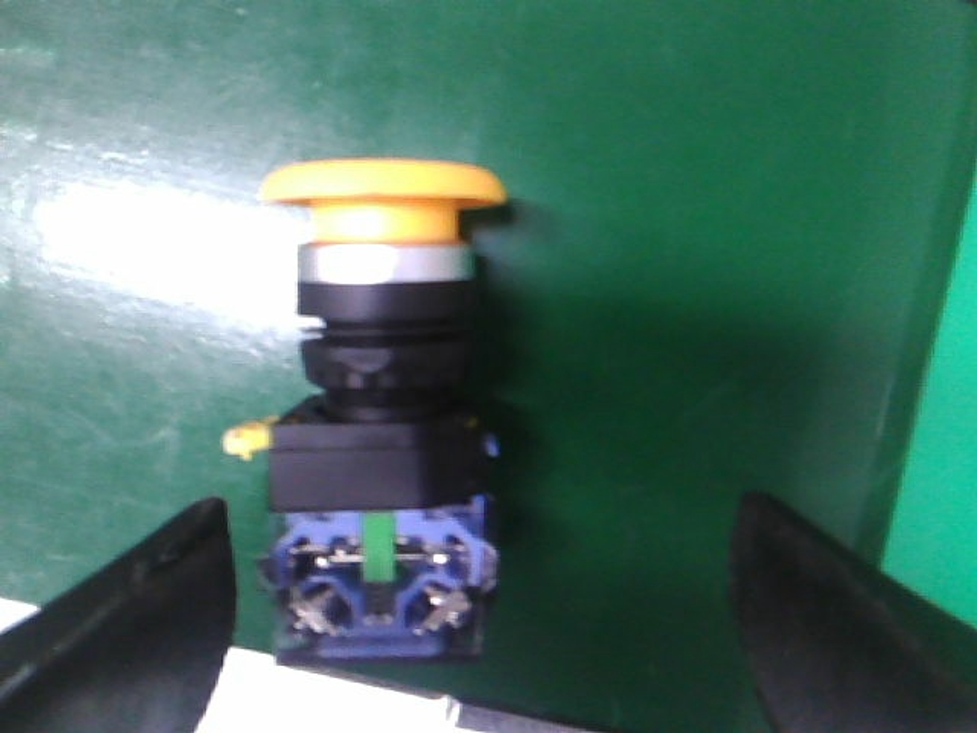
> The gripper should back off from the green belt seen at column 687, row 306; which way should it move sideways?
Left.
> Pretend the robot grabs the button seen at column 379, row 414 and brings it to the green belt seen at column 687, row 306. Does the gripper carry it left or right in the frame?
Right.
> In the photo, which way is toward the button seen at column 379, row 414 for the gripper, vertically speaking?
Up.
